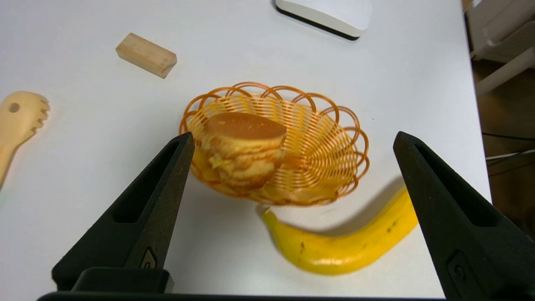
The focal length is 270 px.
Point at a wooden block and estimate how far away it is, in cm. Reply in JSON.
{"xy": [138, 50], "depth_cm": 31.9}
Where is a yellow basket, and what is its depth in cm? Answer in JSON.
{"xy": [318, 176], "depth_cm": 28.0}
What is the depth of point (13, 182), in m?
0.26
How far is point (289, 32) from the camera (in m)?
0.38
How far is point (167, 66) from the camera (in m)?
0.32
